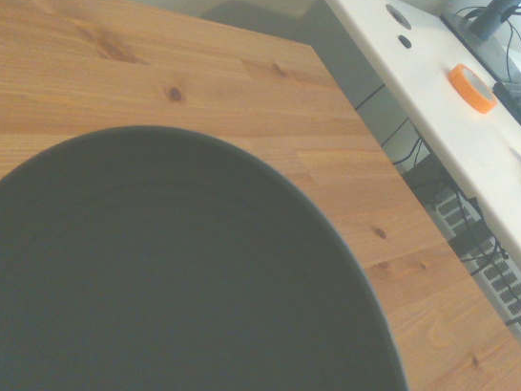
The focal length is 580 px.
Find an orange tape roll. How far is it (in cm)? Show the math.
Pixel: (473, 90)
Endpoints: (453, 70), (491, 108)
Size in pixels = √((491 − 453)² + (108 − 70)²) = 54 px
Real size ≈ 10.3 cm
Depth = focal length × real size / size in pixels = 580 × 10.3 / 54 = 110.6 cm
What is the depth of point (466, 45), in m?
1.45
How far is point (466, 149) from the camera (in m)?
0.91
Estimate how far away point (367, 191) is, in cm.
63.1
